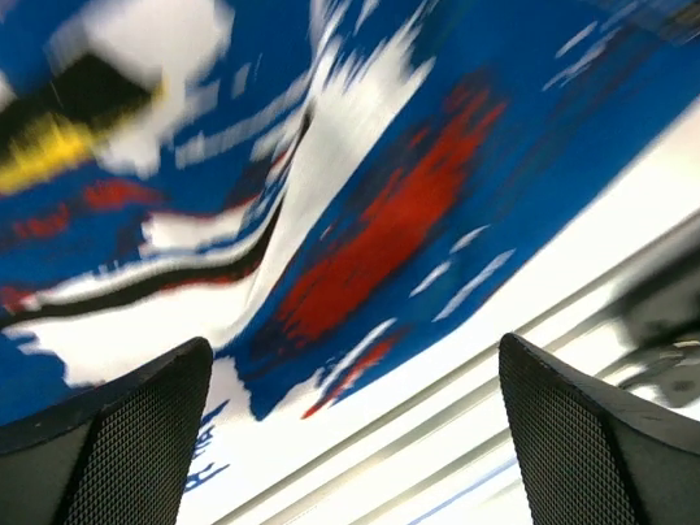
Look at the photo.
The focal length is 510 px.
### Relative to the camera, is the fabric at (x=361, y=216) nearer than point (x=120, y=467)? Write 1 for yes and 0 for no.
0

